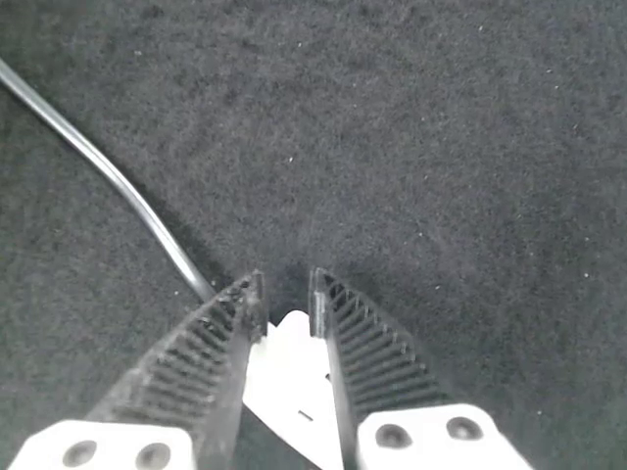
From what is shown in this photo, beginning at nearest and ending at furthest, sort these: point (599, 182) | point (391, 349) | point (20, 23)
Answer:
point (391, 349) < point (20, 23) < point (599, 182)

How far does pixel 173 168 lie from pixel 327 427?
3.52 inches

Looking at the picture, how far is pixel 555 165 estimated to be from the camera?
14.8 cm

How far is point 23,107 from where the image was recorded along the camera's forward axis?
0.418ft

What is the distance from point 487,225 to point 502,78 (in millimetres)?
48

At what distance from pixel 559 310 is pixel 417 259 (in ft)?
0.172

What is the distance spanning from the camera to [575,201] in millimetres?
149

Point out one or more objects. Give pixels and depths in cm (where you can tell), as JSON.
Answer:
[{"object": "cable", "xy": [109, 175]}, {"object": "white plug", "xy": [290, 383], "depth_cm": 13.2}]

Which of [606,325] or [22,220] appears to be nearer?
[22,220]

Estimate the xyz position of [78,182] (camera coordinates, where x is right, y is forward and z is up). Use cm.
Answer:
(-6.7, 13.0, 1.3)

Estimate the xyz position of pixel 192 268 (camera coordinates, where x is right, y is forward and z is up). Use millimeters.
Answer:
(-34, 132, -12)

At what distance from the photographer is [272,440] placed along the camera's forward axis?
5.32 inches

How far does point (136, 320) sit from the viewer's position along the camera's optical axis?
132 mm

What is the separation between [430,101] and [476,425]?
0.099 metres

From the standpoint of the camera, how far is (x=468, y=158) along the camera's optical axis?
144 mm

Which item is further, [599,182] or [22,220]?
[599,182]

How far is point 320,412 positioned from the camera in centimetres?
13.2

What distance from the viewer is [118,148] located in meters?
0.131
